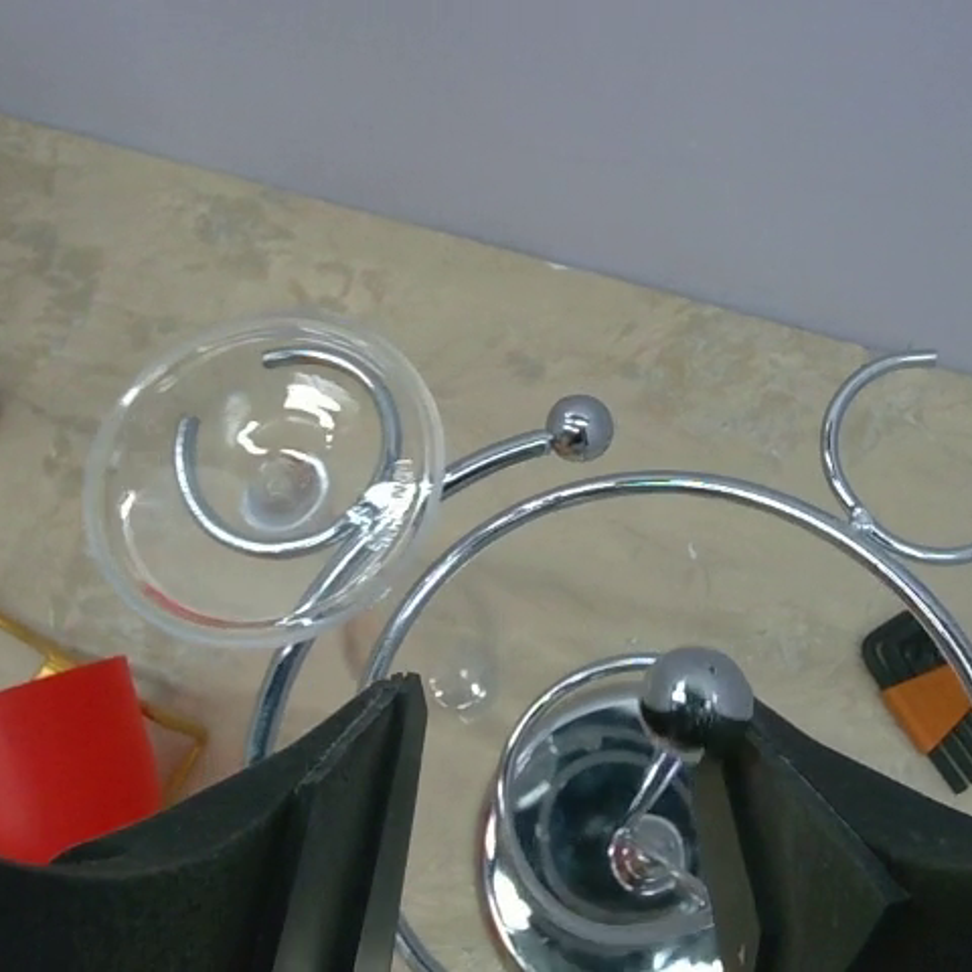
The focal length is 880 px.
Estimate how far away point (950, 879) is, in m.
0.056
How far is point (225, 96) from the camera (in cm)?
47.6
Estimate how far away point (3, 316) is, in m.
0.500
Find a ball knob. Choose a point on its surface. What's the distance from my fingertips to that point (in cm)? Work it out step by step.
Where the fingertips would meet: pixel (555, 654), depth: about 14.8 cm
Ball knob: pixel (697, 693), depth: about 11.2 cm
Forward = object depth - fingertip depth = 11.2 - 14.8 = -3.6 cm
Right of the fingertips: about 1.9 cm
Down from the fingertips: about -0.1 cm
Distance = sqrt(forward^2 + right^2 + down^2) = sqrt((-3.6)^2 + 1.9^2 + (-0.1)^2) = 4.1 cm
